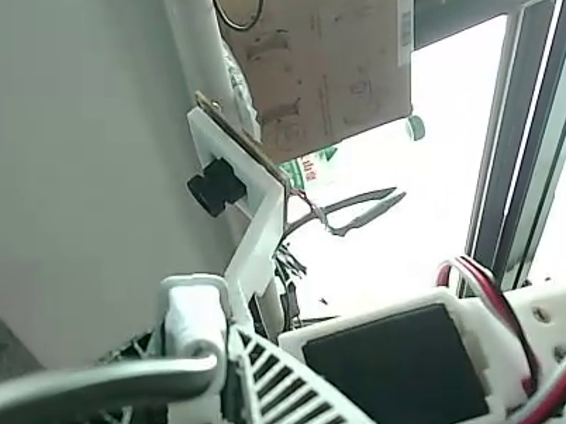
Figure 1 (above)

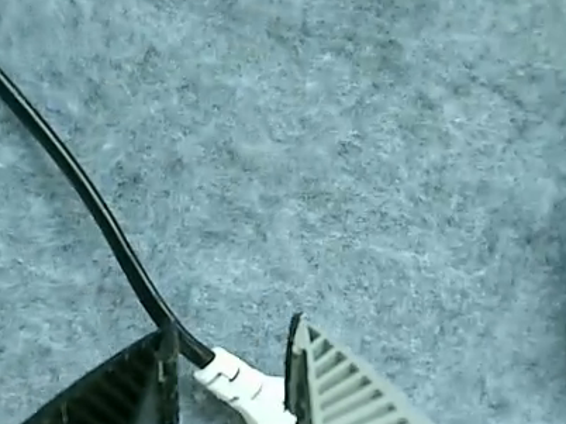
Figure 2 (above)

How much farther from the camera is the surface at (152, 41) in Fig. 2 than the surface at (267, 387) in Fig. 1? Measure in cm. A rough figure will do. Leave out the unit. 4
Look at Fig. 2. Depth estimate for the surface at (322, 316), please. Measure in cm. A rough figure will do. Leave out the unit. 16
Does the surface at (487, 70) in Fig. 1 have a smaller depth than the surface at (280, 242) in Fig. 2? no
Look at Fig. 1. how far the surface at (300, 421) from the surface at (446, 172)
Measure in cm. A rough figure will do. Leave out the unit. 125
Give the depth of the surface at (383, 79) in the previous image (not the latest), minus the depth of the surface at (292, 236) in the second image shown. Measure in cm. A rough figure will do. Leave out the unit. 44
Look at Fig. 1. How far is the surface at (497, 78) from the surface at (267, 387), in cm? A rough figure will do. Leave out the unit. 115
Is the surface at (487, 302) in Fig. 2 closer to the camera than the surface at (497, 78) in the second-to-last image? yes
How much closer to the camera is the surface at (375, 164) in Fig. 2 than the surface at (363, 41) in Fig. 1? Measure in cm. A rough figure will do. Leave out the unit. 40
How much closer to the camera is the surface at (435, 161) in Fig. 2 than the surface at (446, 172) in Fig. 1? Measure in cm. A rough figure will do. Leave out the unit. 115
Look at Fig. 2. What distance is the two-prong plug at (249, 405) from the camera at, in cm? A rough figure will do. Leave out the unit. 15
